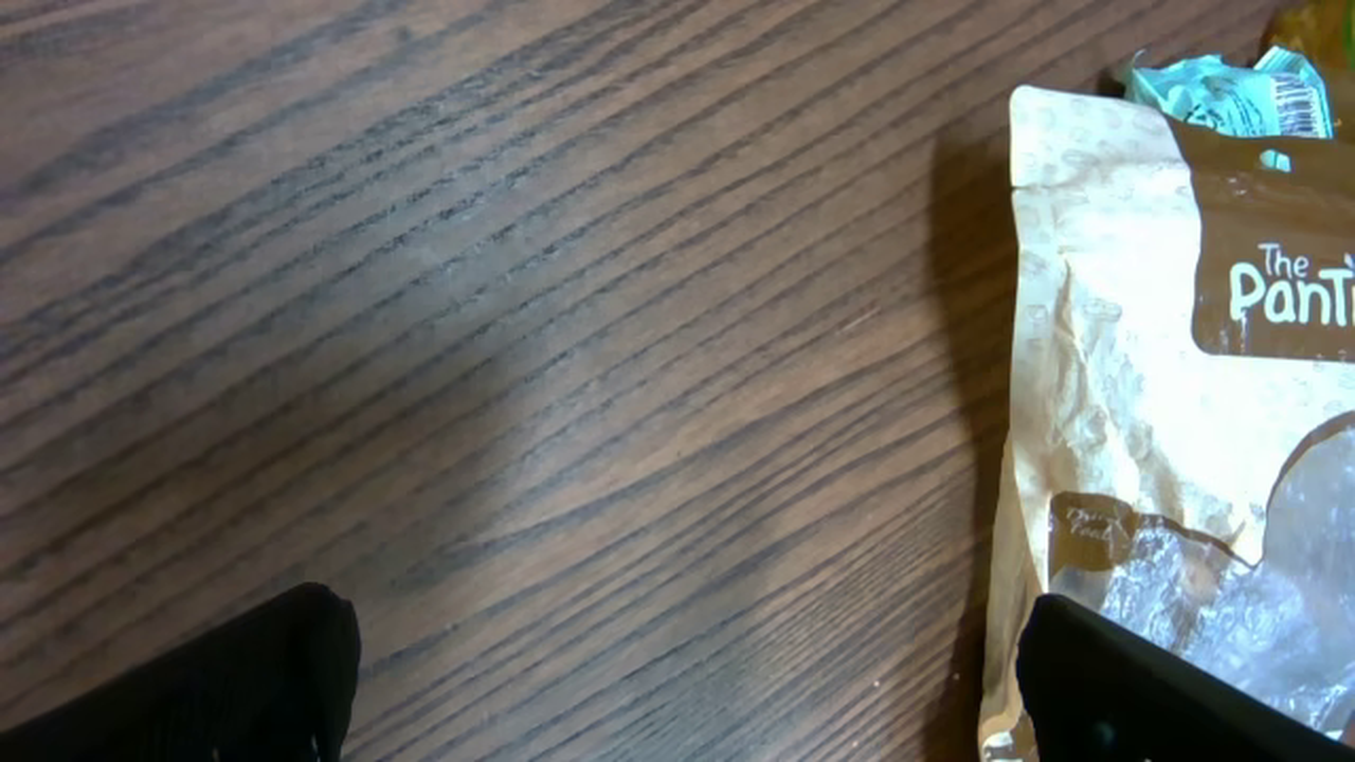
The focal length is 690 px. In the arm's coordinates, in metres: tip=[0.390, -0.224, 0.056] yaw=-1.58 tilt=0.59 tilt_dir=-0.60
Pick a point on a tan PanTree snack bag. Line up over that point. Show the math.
Tan PanTree snack bag: at (1182, 341)
Where the gripper would land: (575, 536)
Offset right in the picture ≈ 0.135 m
Offset up in the picture ≈ 0.046 m
Picture right, in the arm's axes = (cos(yaw), sin(yaw)) = (cos(-1.58), sin(-1.58)) = (-0.009, -1.000)
Picture up, in the arm's axes = (-sin(yaw), cos(yaw)) = (1.000, -0.009)
Move = offset right · picture right + offset up · picture up = 0.135 · (-0.009, -1.000) + 0.046 · (1.000, -0.009) = (0.045, -0.135) m
Target = tip + move = (0.390, -0.224) + (0.045, -0.135) = (0.435, -0.359) m
Length of the move = √(0.045² + (-0.135)²) = 0.142 m
Lined up already (within 0.02 m)? 0.142 ≥ 0.02, so no
